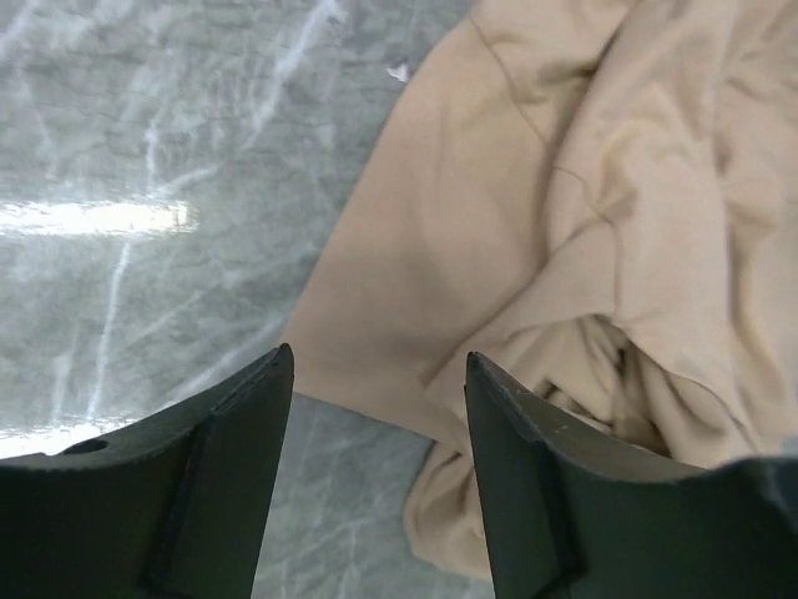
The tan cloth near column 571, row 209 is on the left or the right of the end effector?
Right.

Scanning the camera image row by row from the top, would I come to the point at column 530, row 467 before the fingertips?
No.

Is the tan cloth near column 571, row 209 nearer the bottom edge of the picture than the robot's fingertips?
No.

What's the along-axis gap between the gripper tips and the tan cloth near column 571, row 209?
Roughly 9.7 cm.

